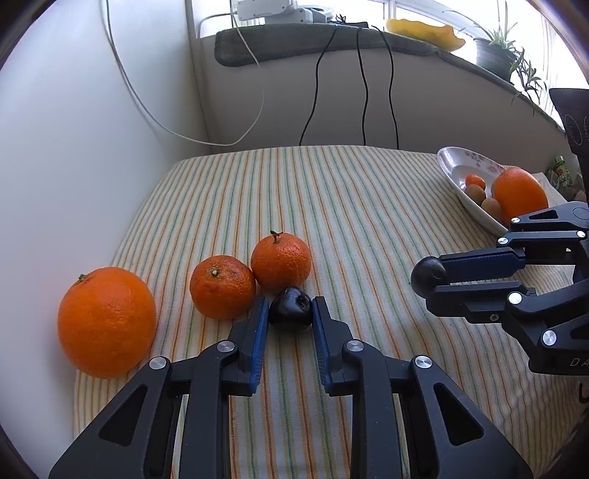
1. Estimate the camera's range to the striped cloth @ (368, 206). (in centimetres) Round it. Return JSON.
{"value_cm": 19}
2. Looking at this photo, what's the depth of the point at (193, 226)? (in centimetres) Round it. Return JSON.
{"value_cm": 19}
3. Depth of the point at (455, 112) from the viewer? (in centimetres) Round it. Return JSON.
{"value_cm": 34}
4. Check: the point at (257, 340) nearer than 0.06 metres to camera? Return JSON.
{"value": false}
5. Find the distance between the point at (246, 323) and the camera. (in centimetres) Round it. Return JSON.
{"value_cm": 10}
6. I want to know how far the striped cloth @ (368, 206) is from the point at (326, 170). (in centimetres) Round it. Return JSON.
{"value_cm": 7}
